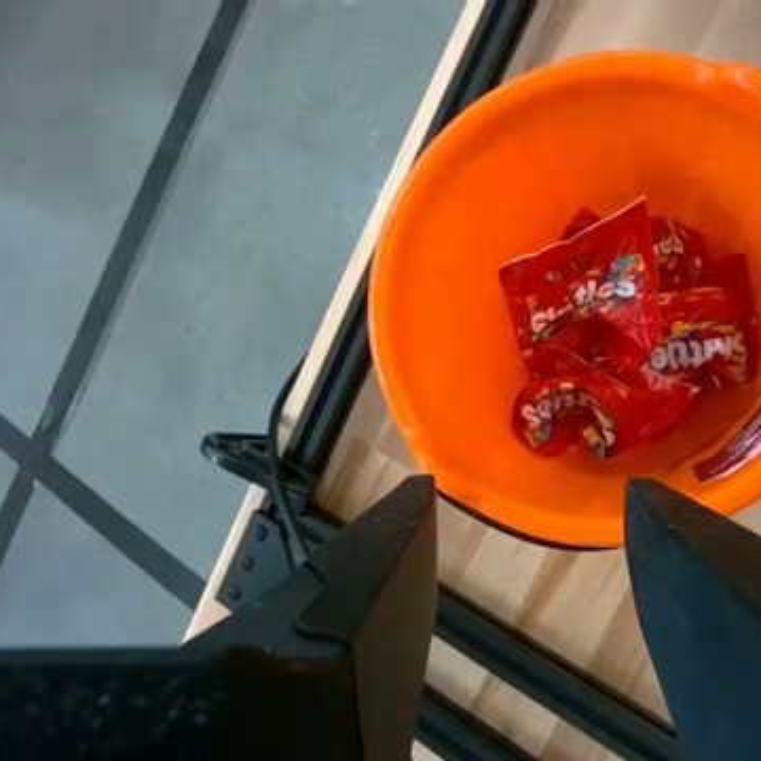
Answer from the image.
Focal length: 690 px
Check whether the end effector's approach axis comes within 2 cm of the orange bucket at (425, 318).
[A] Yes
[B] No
B
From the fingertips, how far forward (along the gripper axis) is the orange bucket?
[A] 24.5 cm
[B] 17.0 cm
B
